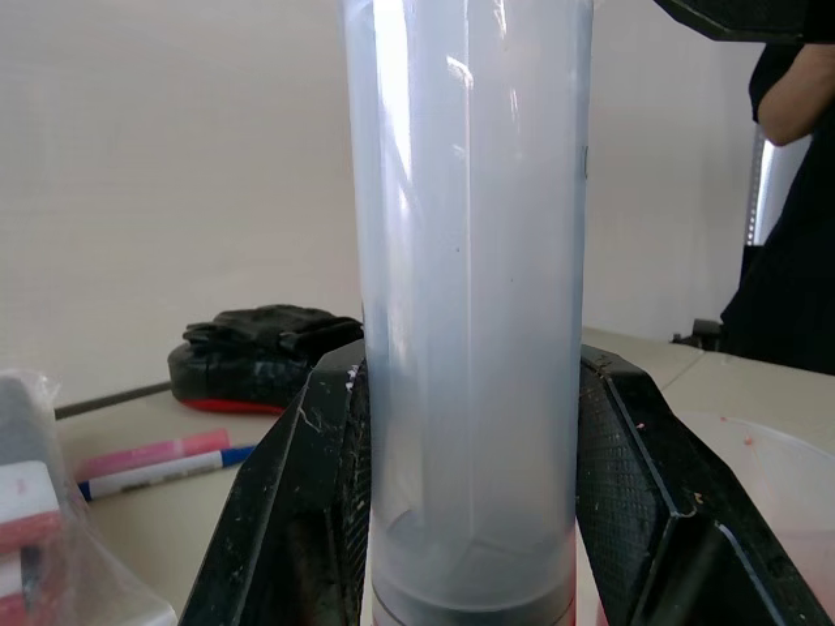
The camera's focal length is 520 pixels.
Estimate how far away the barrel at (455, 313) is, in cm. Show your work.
Physical size ≈ 3.2 cm
Endpoints: (363, 313), (581, 313)
Size in the image = 581 - 363 = 218 px
Distance from the camera = focal length * physical size / size in the image = 520 * 3.2 / 218 = 7.6 cm
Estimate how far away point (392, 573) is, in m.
0.082
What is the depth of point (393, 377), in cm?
7.6
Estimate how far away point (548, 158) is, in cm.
6.9
